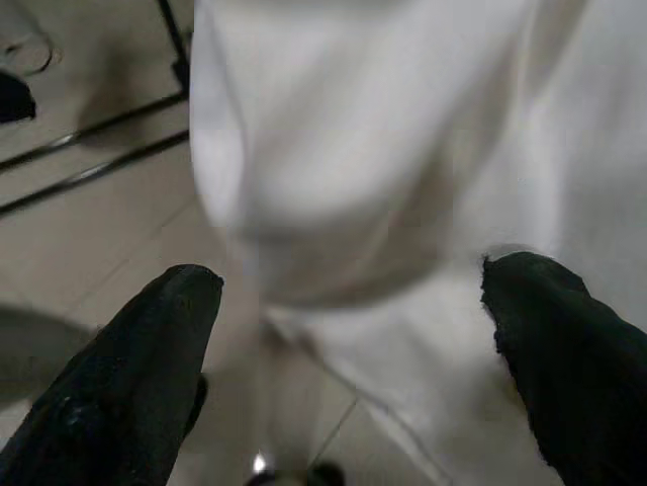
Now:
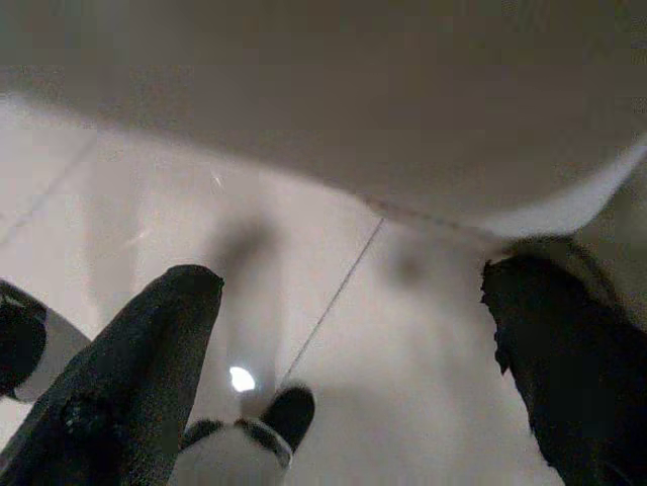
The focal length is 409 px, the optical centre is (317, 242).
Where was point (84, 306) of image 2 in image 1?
hidden
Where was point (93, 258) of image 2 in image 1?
hidden
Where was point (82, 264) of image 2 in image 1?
hidden
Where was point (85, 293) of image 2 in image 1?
hidden
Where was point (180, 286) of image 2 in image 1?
on the gripper
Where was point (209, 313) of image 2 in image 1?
on the gripper
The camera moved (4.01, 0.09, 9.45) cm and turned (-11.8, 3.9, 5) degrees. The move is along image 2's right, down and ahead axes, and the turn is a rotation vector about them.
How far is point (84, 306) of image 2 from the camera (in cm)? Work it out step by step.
Match in image 1: hidden, so can't triangulate
Estimated depth ≈ 70.2 cm
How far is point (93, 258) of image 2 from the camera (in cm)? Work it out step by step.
Match in image 1: hidden, so can't triangulate
Estimated depth ≈ 72.5 cm
